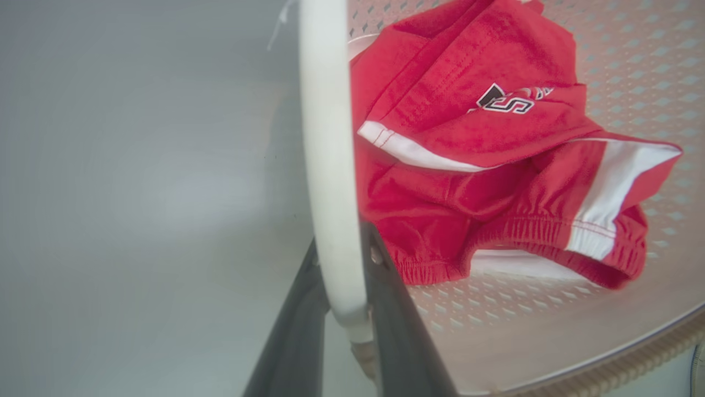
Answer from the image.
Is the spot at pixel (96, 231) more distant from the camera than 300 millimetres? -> nope
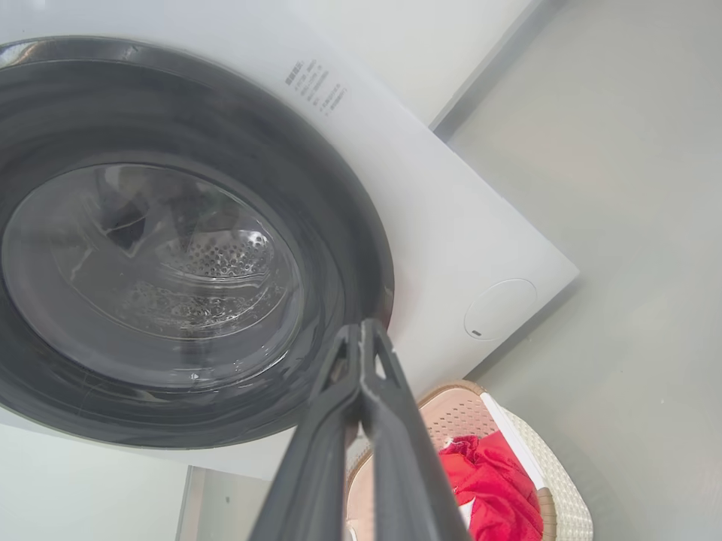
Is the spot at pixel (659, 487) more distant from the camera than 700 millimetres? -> nope
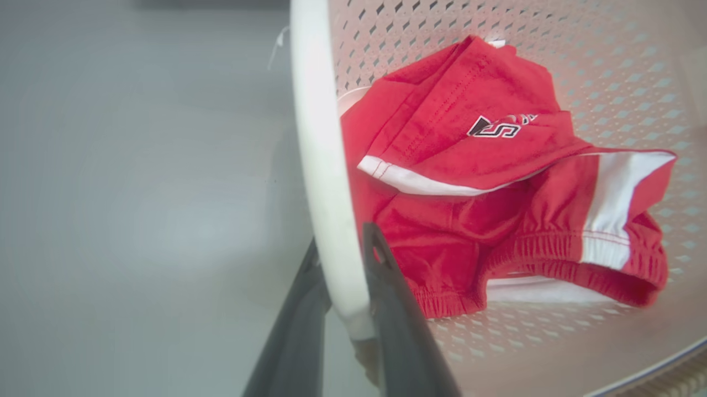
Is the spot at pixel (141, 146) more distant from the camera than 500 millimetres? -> nope
